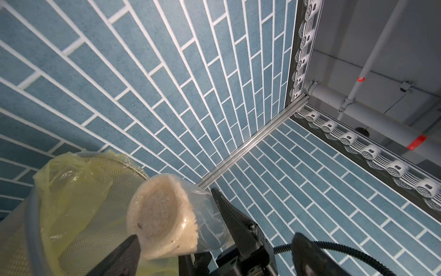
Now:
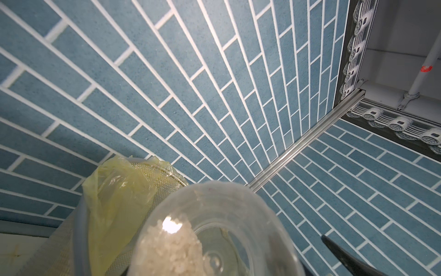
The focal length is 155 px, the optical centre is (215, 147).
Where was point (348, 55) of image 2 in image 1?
[295, 64]
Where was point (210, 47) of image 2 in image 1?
[169, 46]
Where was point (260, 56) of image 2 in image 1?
[218, 59]
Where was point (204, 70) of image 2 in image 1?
[162, 67]
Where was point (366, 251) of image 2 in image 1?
[293, 225]
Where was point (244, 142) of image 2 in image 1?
[205, 135]
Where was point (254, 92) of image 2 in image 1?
[213, 90]
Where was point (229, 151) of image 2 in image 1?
[190, 143]
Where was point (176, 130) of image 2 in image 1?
[135, 121]
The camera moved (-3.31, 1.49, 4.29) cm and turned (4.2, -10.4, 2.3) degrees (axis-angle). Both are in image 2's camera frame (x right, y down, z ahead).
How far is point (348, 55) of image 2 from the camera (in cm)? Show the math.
In image 1: (295, 64)
Lens distortion: small, but non-square pixels can throw off triangulation
Estimated depth ≈ 49.4 cm
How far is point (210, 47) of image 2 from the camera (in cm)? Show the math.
In image 1: (169, 46)
Lens distortion: small, but non-square pixels can throw off triangulation
Estimated depth ≈ 29.7 cm
